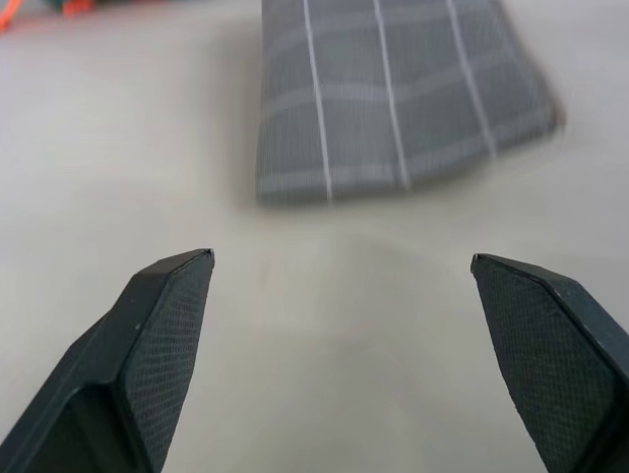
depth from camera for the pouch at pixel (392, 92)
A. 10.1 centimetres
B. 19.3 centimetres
B. 19.3 centimetres
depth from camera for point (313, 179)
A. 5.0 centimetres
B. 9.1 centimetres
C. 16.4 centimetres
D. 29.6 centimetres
C. 16.4 centimetres
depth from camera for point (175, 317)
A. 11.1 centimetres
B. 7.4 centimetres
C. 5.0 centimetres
B. 7.4 centimetres
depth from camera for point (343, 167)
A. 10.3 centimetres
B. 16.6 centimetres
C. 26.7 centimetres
B. 16.6 centimetres
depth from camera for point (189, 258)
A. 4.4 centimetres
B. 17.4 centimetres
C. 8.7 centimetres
C. 8.7 centimetres
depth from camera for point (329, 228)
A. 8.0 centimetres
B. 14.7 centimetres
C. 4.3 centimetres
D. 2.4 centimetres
B. 14.7 centimetres
